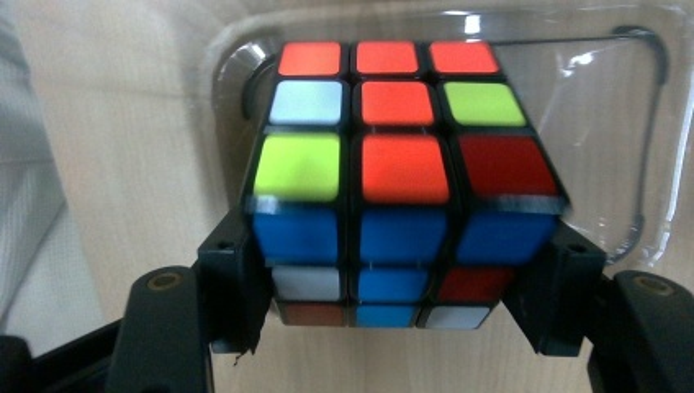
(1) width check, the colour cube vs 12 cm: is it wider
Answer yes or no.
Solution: No
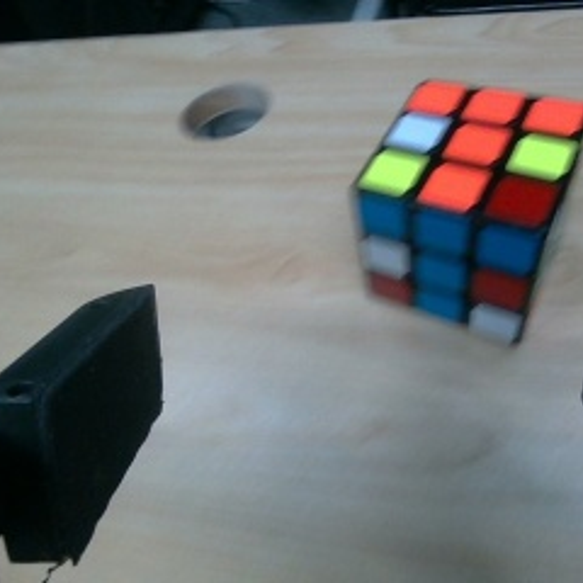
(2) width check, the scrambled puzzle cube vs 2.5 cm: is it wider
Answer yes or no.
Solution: Yes
